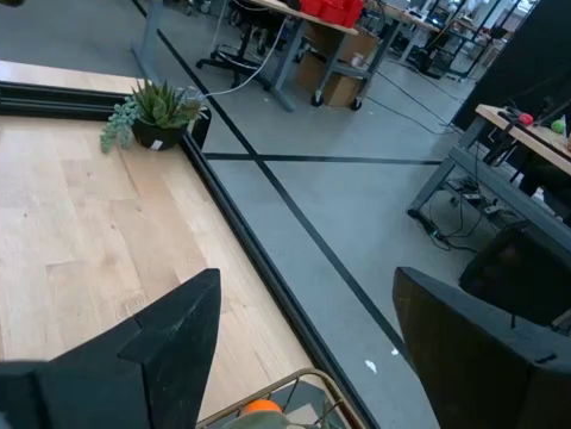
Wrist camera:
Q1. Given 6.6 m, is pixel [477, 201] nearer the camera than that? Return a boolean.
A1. true

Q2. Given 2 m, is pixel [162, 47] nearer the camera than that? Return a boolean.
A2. false

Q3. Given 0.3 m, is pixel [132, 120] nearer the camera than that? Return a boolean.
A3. false

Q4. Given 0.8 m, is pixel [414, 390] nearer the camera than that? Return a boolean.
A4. false

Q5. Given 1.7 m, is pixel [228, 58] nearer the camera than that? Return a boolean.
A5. false

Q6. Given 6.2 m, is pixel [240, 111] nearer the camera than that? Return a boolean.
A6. true

